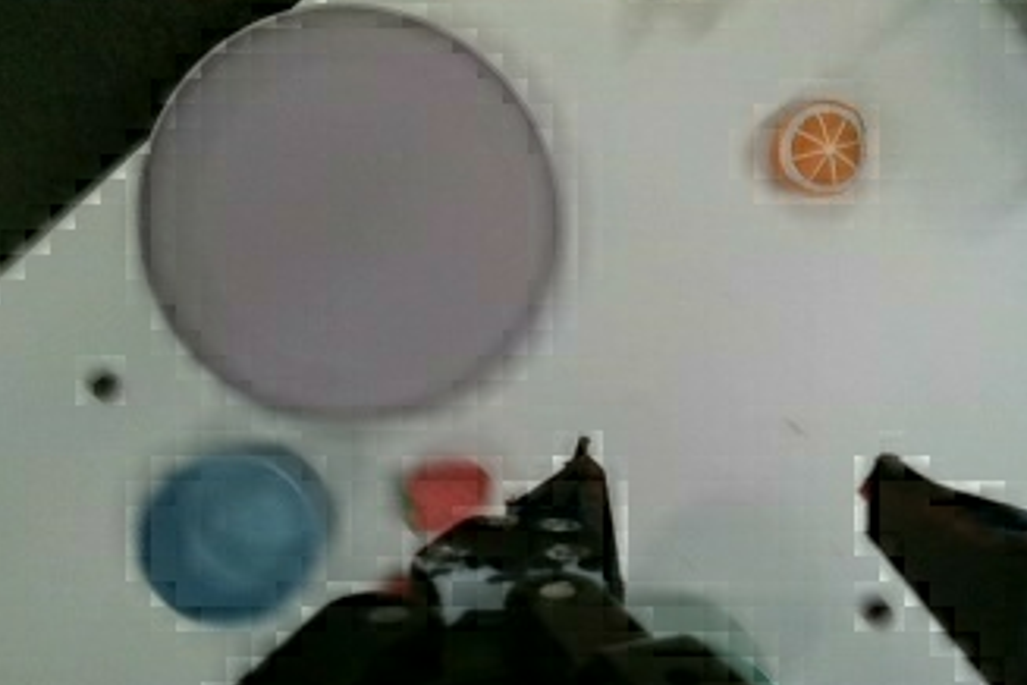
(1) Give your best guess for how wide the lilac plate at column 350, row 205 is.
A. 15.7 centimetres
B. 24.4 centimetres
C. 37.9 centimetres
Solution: B.
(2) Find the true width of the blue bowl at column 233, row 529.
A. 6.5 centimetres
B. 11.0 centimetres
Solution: B.
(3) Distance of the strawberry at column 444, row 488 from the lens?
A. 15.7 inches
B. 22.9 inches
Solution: B.
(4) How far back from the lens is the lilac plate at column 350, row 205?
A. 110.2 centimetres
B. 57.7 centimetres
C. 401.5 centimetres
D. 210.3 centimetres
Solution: B.
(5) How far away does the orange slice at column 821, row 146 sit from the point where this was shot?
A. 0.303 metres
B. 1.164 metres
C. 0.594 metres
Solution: C.
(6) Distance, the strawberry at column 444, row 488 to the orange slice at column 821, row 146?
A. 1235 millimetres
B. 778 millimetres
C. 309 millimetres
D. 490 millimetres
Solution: C.
